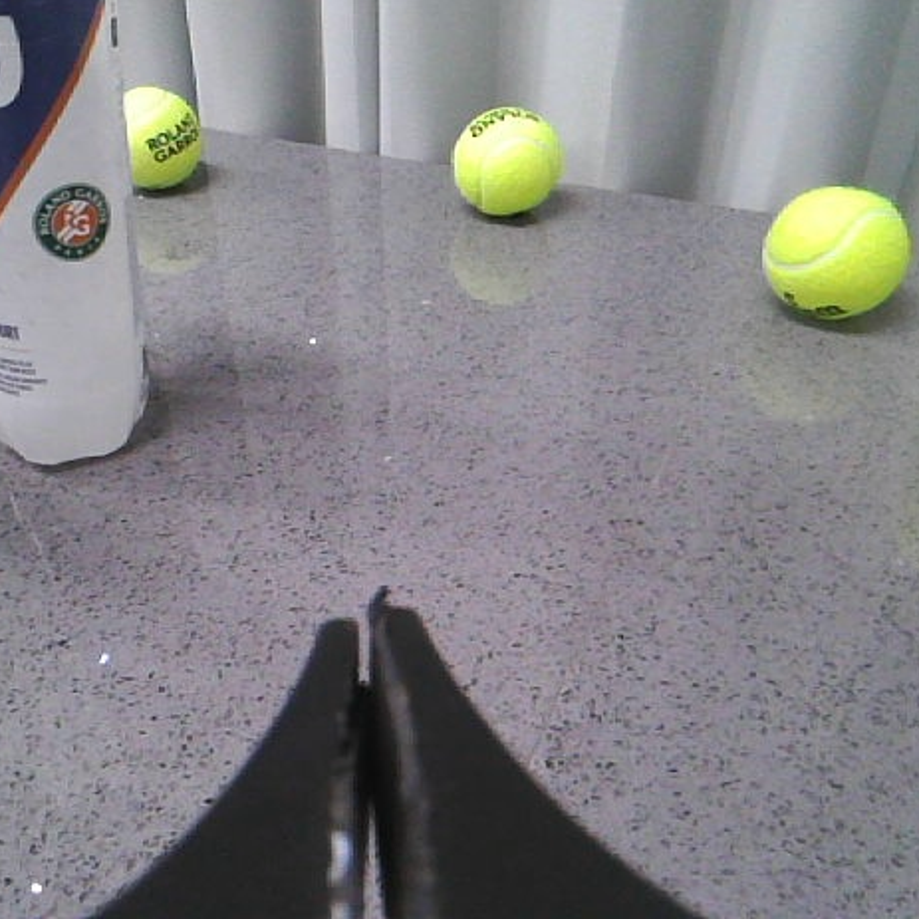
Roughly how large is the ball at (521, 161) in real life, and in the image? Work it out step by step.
Physical span ≈ 6.8 cm
Edges: (453, 161), (562, 161)
Span in pixels = 562 - 453 = 109 px
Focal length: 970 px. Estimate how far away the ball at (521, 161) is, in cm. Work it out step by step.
Depth = focal length × physical span / span in pixels = 970 × 6.8 / 109 = 60.5 cm
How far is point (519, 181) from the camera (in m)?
0.605
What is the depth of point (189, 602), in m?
0.363
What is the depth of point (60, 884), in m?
0.275
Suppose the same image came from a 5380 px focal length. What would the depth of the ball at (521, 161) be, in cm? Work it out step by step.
Depth = focal length × physical span / span in pixels = 5380 × 6.8 / 109 = 335.6 cm
